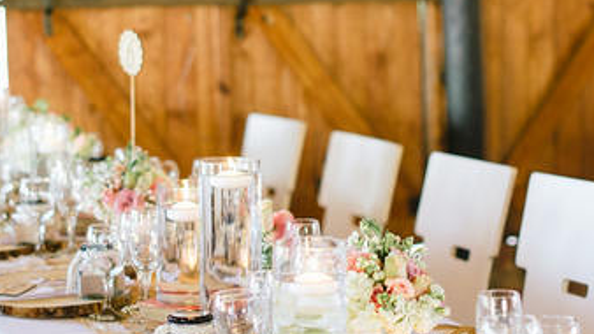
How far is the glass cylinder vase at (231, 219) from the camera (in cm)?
289.5
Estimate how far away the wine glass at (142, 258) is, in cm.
313.3
